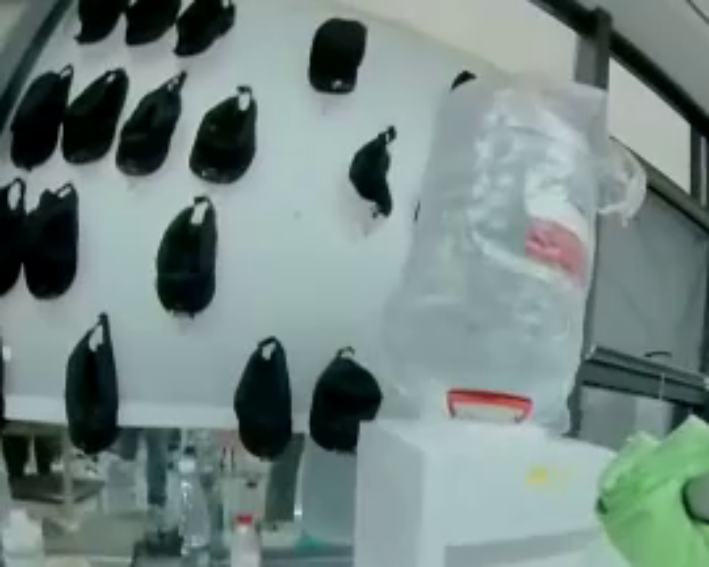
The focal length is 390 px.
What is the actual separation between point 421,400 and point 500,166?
308 mm

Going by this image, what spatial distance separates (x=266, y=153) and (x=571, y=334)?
2.990 feet

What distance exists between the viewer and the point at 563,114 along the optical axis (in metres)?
0.504

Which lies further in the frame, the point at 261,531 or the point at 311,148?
the point at 311,148

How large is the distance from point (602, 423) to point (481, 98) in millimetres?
1173

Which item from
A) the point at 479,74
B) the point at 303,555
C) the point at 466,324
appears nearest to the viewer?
the point at 466,324

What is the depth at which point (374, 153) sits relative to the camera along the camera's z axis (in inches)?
43.79

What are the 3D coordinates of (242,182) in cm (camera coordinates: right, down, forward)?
(-27.8, -25.2, 108.1)

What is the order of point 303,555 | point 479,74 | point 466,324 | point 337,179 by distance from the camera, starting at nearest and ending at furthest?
point 466,324 → point 303,555 → point 337,179 → point 479,74

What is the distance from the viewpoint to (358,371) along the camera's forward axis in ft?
3.127

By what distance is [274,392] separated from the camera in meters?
0.918

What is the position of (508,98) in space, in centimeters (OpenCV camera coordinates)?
(18.4, -26.1, 52.1)

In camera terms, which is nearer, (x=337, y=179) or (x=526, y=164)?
(x=526, y=164)

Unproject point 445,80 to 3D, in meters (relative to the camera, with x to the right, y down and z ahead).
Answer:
(0.238, -0.648, 1.258)

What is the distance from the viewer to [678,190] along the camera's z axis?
1.351m

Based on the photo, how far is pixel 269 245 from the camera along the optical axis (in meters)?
1.057

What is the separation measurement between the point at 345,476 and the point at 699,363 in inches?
60.32

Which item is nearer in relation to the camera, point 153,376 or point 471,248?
point 471,248

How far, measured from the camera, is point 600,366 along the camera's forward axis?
110.1cm

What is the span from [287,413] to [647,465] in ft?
2.825

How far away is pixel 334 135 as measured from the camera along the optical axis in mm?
1149

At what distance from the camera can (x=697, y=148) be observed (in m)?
1.624

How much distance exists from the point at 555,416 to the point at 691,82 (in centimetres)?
210.9
